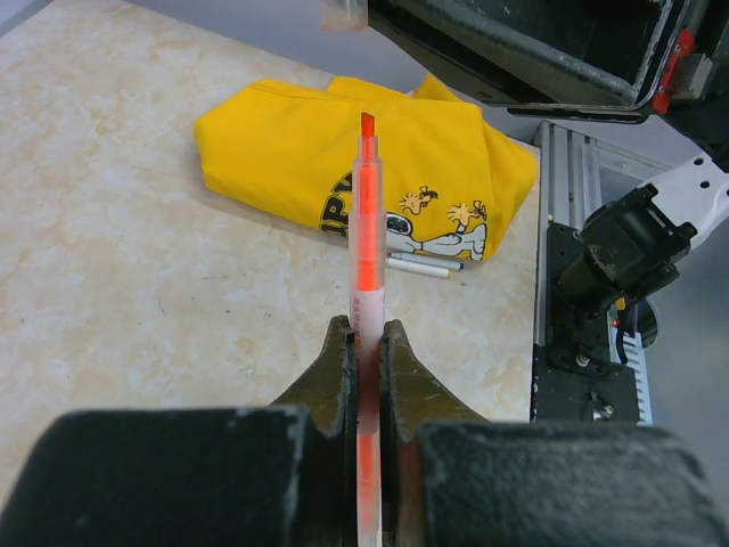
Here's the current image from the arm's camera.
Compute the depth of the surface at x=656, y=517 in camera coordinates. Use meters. 0.03 m.
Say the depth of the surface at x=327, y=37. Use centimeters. 63 cm.
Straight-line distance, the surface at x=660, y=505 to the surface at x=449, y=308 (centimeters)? 44 cm.
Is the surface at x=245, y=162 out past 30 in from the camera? No.
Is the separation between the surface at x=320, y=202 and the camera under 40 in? Yes.
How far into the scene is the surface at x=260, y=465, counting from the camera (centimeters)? 3 cm.
